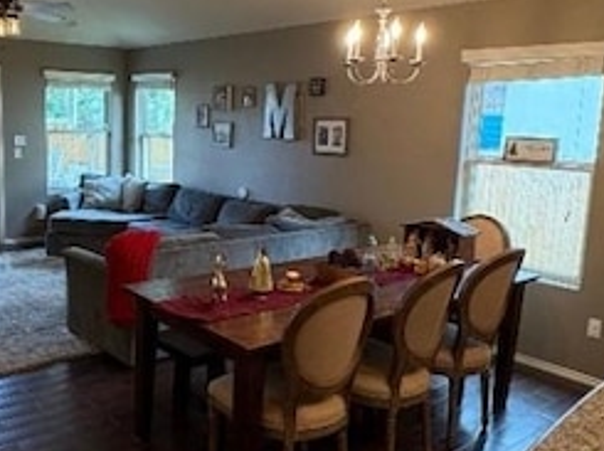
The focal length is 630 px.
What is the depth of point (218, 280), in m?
3.064
